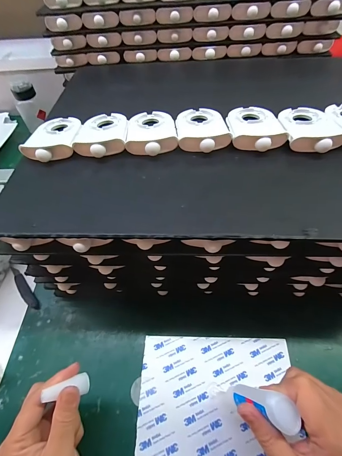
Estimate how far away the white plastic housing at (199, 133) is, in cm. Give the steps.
Opposite edges: (176, 132), (229, 132)
Actual size ≈ 6.2 cm
Apparent size = 229 - 176 = 53 px
Focal length ≈ 250 px
Distance = focal length * actual size / apparent size = 250 * 6.2 / 53 = 29.2 cm
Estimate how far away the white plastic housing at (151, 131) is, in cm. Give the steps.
Opposite edges: (126, 139), (178, 139)
Actual size ≈ 6.1 cm
Apparent size = 178 - 126 = 52 px
Distance = focal length * actual size / apparent size = 250 * 6.1 / 52 = 29.3 cm
